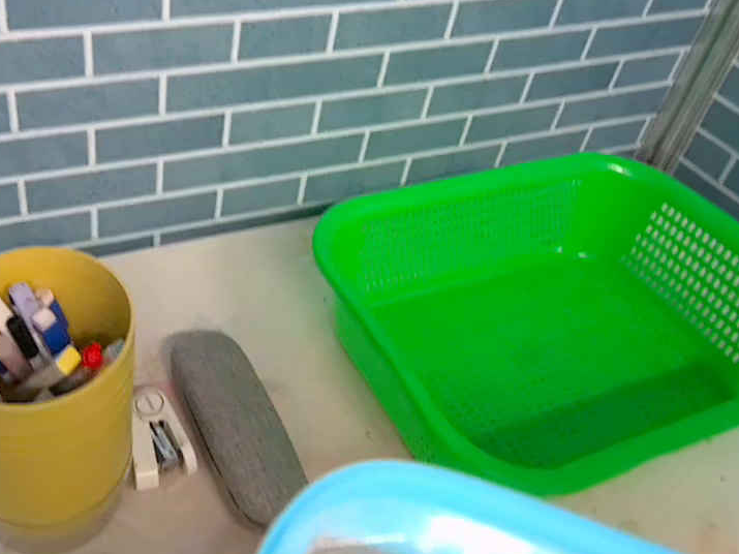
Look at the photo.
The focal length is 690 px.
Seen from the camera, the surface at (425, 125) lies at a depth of 29.7 inches.
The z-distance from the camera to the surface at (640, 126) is 37.1 inches.
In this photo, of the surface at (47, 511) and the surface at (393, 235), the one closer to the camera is the surface at (47, 511).
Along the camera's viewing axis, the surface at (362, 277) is 24.9 inches out.
